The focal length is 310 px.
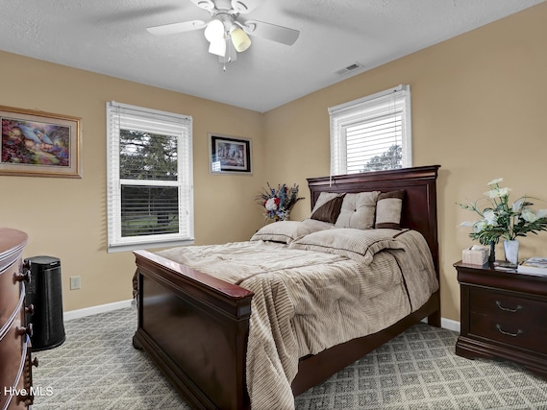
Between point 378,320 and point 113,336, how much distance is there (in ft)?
7.34

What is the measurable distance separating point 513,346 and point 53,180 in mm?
4081

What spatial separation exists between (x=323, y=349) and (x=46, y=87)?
344 cm

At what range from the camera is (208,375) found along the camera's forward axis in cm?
159

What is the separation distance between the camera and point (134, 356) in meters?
2.37

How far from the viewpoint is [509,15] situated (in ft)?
8.04

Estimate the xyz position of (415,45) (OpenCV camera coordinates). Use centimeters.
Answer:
(132, -148, 290)

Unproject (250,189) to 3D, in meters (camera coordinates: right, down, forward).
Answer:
(-0.34, -0.23, 4.66)

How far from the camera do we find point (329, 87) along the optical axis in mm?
3831

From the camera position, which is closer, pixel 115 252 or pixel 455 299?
pixel 455 299

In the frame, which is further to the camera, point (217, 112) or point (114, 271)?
point (217, 112)

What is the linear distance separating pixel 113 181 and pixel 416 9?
10.8 ft

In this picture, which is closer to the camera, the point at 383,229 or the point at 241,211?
the point at 383,229

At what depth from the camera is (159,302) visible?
215 centimetres

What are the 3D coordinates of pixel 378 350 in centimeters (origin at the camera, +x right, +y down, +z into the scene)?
(80, 111, 239)

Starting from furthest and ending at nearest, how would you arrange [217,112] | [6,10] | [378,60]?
[217,112], [378,60], [6,10]

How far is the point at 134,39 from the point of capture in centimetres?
272

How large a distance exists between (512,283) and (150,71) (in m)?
3.71

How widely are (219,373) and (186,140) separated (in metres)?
3.11

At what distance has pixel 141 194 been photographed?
3.70 metres

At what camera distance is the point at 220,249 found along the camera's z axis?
2.71 metres

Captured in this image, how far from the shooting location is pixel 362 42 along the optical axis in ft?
9.30

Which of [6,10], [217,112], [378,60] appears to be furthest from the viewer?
[217,112]
